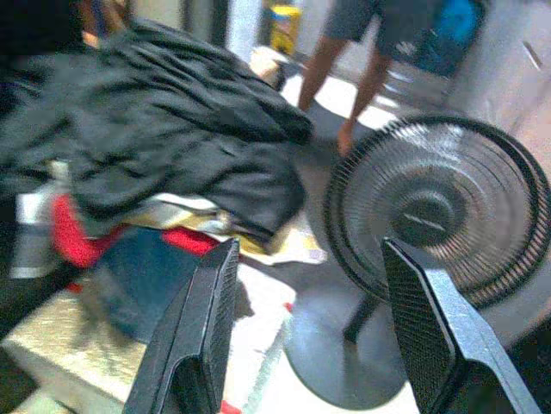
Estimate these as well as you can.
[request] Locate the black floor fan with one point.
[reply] (438, 208)
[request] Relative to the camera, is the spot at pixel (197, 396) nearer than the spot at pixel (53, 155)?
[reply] yes
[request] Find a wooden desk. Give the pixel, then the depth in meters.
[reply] can't see any wooden desk
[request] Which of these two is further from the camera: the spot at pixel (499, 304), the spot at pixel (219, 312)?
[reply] spot at pixel (499, 304)
